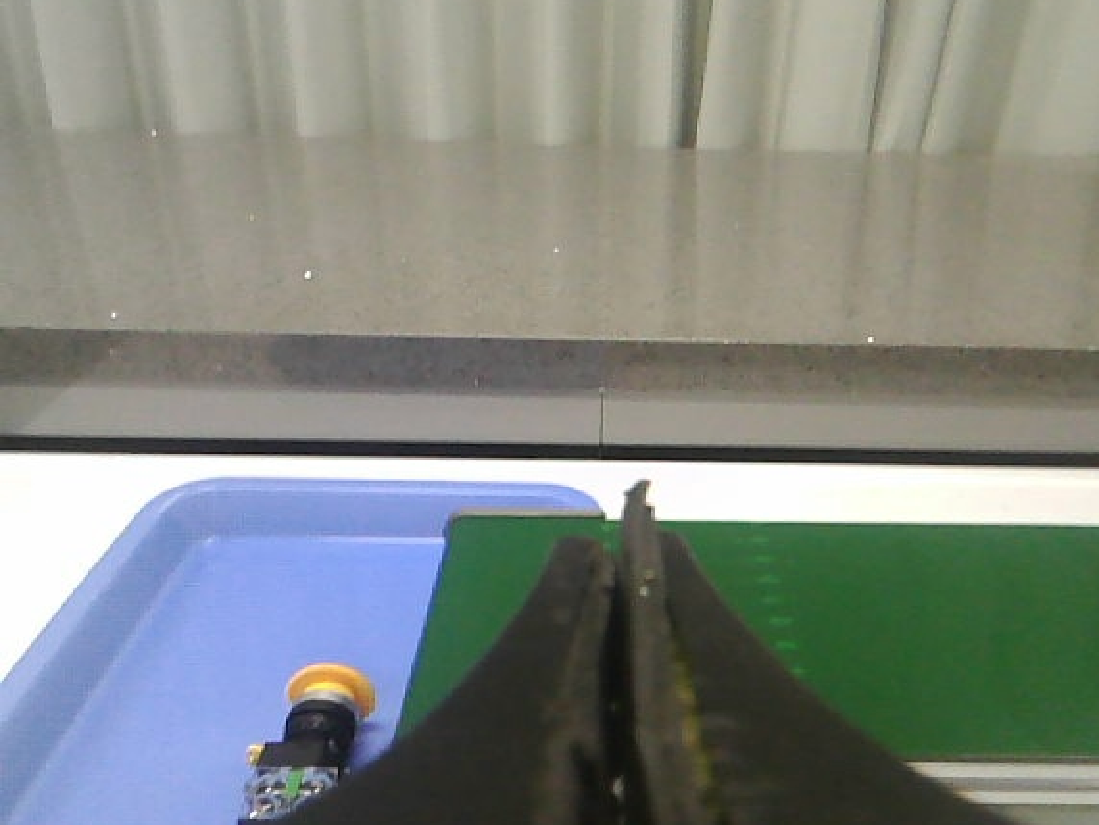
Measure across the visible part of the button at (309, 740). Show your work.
Real size ≈ 7.4 cm
Endpoints: (262, 819), (353, 667)
Size in the image = sqrt((353 - 262)^2 + (819 - 667)^2) = 177 px
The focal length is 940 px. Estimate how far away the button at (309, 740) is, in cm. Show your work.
Distance from the camera = focal length * real size / size in the image = 940 * 7.4 / 177 = 39.3 cm
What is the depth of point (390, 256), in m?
0.742
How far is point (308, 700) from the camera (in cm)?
40.7
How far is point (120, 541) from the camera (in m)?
0.510
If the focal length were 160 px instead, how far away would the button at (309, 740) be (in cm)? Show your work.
Distance from the camera = focal length * real size / size in the image = 160 * 7.4 / 177 = 6.7 cm
